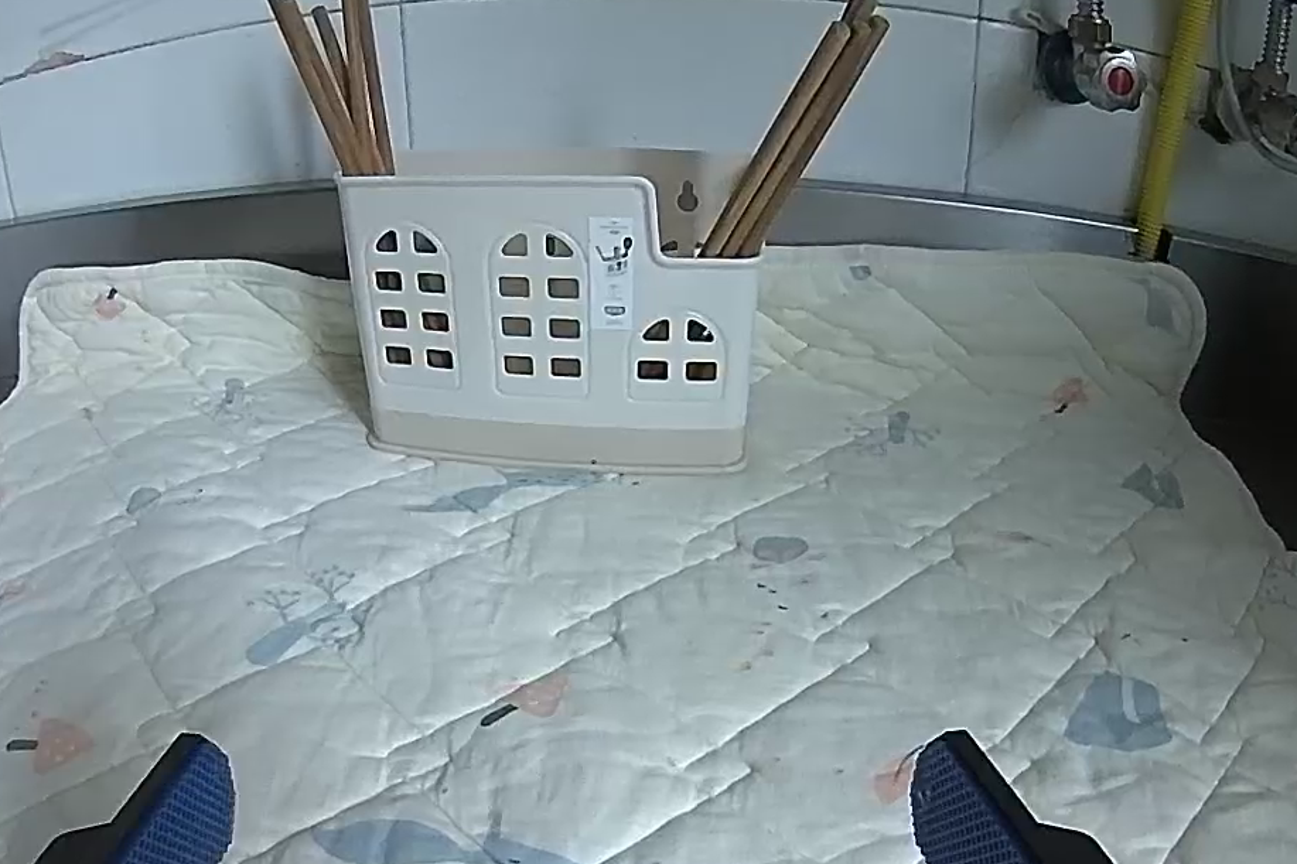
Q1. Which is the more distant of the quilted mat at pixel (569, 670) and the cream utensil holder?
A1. cream utensil holder

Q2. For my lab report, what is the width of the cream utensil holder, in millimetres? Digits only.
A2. 184

